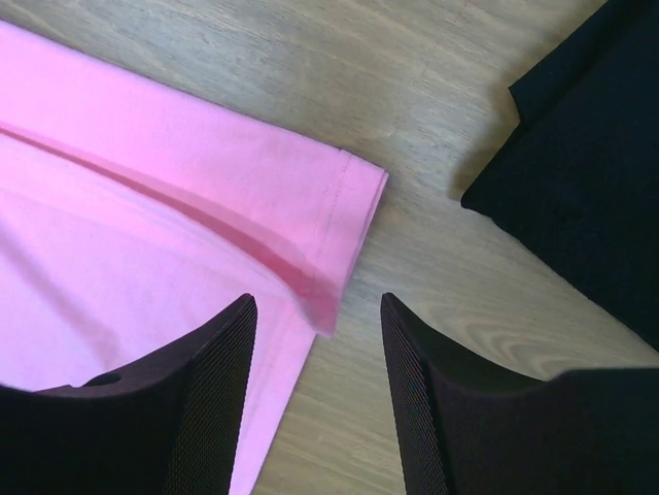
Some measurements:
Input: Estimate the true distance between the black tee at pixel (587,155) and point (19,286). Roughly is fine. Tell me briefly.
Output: ~29 cm
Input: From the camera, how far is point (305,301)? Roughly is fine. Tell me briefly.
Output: Looks like 22 cm.
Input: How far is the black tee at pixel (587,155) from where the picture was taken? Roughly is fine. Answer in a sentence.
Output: I'd say 16 cm.
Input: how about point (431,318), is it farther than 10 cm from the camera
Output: Yes
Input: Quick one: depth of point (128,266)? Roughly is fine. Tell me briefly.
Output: Around 22 cm.
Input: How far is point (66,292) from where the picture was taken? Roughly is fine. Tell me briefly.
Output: Roughly 23 cm from the viewpoint.
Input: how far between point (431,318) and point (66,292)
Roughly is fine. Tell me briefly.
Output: Estimated: 20 cm.
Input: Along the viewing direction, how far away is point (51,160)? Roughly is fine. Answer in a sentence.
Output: I'd estimate 20 cm.
